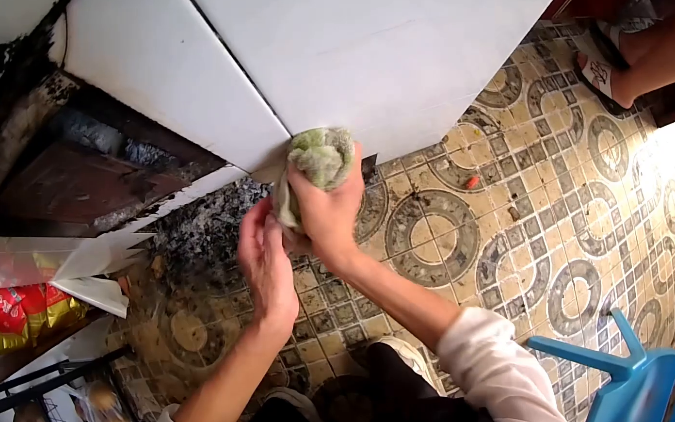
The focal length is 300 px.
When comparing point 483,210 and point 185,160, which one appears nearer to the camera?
point 185,160

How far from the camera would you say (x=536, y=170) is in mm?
578

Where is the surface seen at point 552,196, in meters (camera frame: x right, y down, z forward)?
(0.502, -0.033, 0.569)

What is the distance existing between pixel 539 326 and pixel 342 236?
58.1cm

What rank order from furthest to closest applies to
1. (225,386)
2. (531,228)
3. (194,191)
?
(531,228), (194,191), (225,386)

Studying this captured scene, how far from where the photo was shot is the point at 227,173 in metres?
0.325

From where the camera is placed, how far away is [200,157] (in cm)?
29.1

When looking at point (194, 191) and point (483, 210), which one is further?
point (483, 210)

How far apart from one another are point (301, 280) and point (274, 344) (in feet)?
1.023

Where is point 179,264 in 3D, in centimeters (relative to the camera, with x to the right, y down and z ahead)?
(-36.8, 12.4, 62.1)

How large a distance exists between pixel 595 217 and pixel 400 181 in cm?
53.9

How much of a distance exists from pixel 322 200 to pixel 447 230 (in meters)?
0.374

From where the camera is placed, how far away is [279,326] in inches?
11.42

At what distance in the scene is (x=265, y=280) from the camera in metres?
0.290

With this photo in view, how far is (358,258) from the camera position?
0.305m

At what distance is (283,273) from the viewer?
295mm

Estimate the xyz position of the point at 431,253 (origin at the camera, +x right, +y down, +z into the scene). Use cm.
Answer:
(18.9, 8.6, 58.2)

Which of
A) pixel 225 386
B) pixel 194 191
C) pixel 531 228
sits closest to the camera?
pixel 225 386

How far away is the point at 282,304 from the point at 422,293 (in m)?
0.146

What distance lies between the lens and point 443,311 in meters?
0.290

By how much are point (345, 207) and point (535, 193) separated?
0.518 metres

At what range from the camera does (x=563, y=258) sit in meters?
0.556
